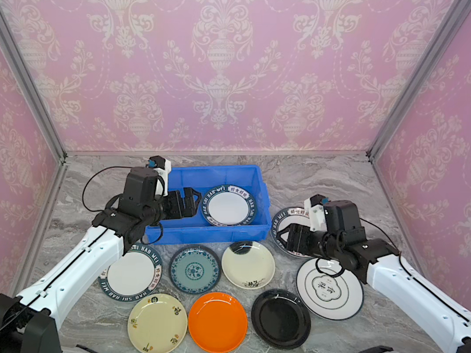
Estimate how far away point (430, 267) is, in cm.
97.2
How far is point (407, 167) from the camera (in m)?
1.084
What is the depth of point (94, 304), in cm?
88.4
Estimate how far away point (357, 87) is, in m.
1.054
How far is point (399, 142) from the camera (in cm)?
112.7
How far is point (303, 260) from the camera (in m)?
0.949
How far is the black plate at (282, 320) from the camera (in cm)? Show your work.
Real span ≈ 15.5 cm
Edge pixels: (251, 320), (312, 320)
Span in the image = 312 - 251 = 61 px
Focal length ≈ 330 px
Depth = focal length × real span / span in the image = 330 × 15.5 / 61 = 83.9 cm
